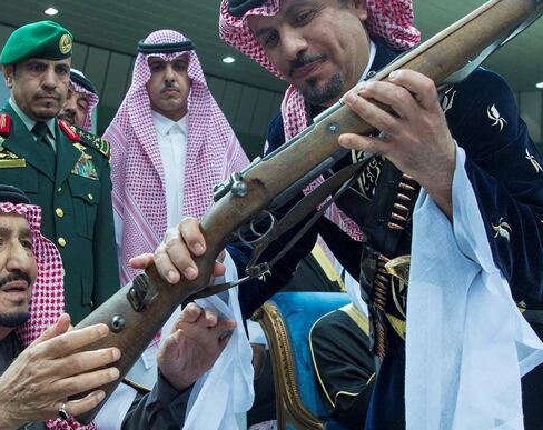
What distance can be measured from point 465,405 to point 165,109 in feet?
9.67

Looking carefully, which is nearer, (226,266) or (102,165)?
(226,266)

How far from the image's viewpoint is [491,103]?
1.48 m

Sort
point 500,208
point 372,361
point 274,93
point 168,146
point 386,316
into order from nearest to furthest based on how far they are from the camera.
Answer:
point 500,208
point 386,316
point 372,361
point 168,146
point 274,93

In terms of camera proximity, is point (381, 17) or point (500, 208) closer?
point (500, 208)

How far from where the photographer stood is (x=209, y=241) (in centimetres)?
151

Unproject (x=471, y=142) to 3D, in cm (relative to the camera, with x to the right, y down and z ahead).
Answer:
(39, -14, 149)

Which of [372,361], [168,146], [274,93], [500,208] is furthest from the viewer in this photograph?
[274,93]

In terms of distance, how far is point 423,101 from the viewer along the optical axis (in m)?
1.23

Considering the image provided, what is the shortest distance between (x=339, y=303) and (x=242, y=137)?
1337cm

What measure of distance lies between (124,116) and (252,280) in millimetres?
2359

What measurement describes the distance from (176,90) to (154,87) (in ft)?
0.41

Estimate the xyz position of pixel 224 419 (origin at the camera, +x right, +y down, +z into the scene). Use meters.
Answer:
(-0.10, 0.43, 1.64)

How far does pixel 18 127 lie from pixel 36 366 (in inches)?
75.2

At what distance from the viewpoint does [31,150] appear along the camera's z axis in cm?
316

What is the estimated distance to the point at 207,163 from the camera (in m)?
3.80

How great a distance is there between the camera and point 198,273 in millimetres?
1513

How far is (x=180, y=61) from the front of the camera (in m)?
4.01

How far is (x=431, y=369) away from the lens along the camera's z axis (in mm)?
1332

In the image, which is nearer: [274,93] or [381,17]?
[381,17]

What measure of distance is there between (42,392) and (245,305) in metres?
0.50

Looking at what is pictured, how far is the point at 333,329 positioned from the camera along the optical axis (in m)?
3.01

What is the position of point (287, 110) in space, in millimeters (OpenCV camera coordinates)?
(38, -248, 1826)
